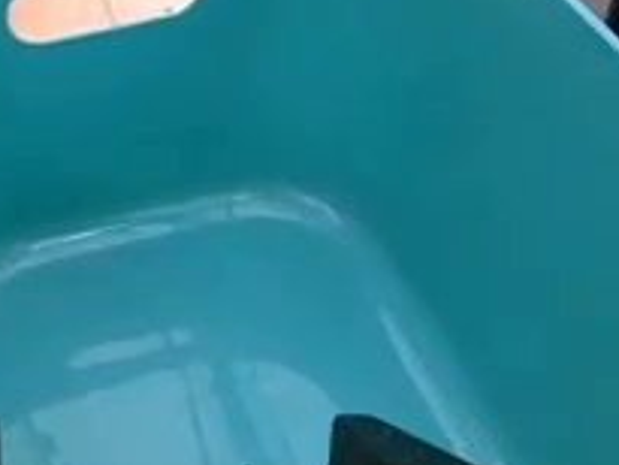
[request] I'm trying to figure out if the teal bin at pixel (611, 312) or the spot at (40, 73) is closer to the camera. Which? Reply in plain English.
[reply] The teal bin at pixel (611, 312) is in front.
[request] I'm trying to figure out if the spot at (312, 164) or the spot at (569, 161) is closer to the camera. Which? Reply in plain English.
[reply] The spot at (569, 161) is in front.
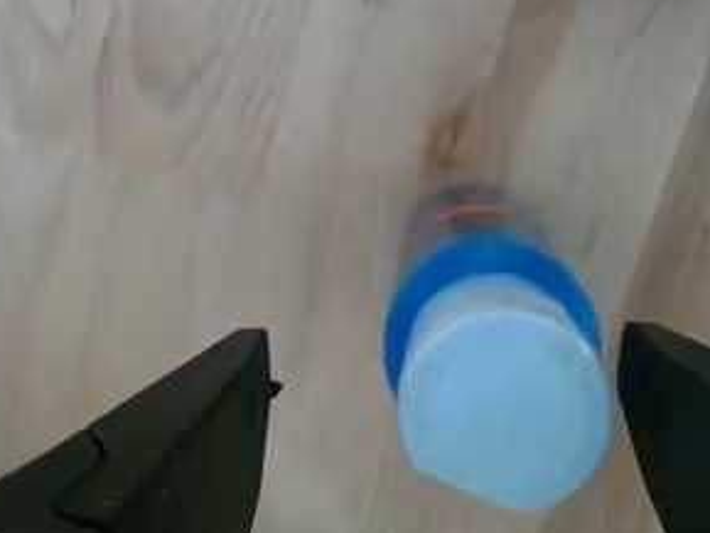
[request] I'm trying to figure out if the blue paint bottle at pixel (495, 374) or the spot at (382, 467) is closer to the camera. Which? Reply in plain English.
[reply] The blue paint bottle at pixel (495, 374) is in front.
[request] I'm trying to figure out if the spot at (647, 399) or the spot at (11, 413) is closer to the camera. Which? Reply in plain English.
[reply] The spot at (647, 399) is in front.
